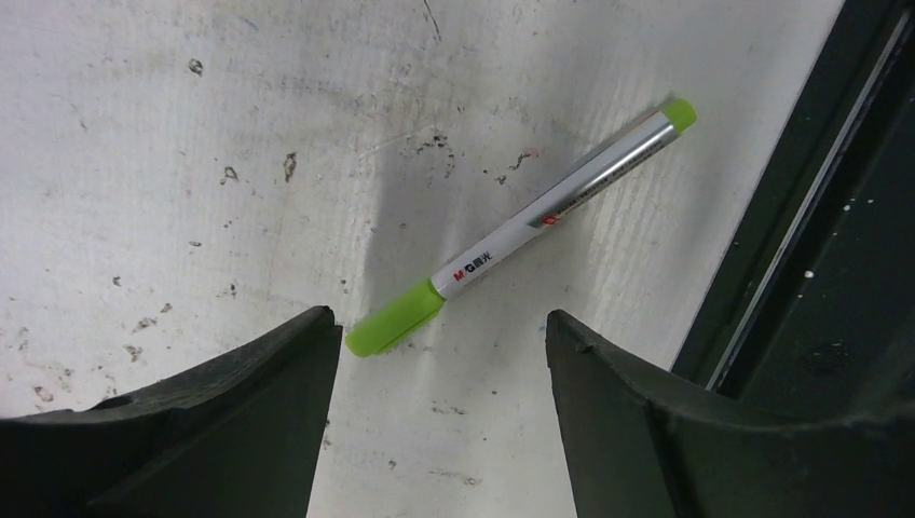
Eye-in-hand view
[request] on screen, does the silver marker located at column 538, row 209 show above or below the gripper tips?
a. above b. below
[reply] a.
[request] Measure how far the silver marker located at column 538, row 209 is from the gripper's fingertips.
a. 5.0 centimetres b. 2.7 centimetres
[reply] a.
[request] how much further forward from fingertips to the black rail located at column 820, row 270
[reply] 2.0 centimetres
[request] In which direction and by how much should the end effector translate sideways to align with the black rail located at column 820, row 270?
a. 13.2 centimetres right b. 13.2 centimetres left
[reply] a.
